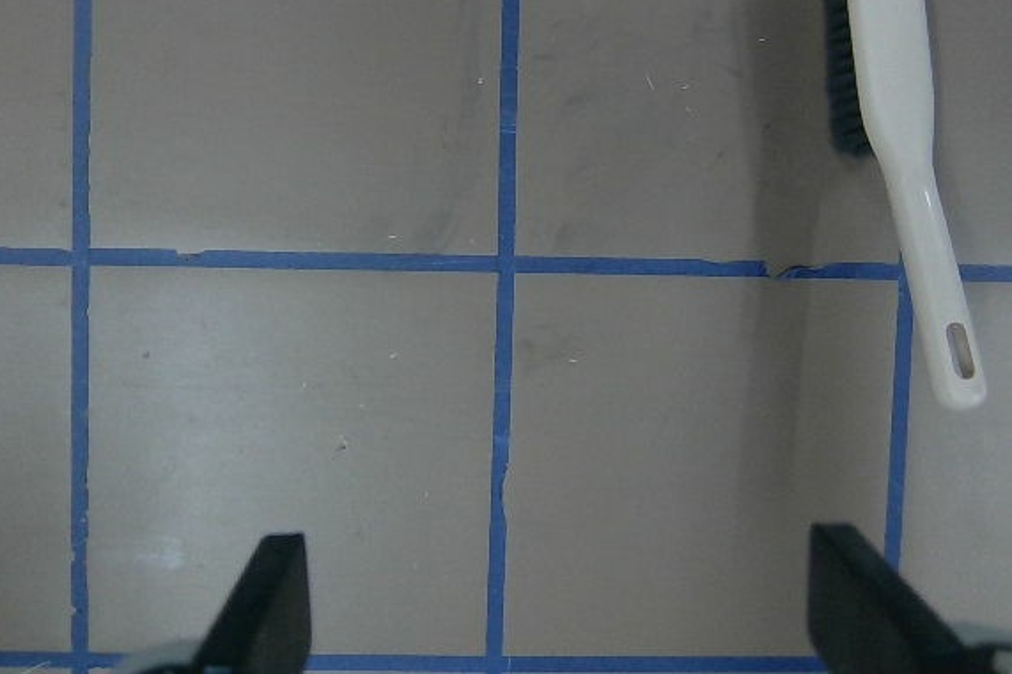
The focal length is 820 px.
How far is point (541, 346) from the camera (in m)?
0.484
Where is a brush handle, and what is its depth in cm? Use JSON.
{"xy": [945, 332], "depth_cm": 40.4}
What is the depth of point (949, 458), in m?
0.495
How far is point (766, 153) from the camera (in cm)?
48.2
